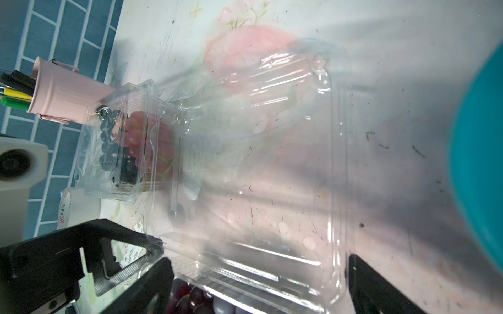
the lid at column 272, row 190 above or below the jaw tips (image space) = above
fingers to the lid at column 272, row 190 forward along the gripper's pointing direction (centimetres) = 7.9
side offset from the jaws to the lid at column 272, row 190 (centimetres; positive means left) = -1.8
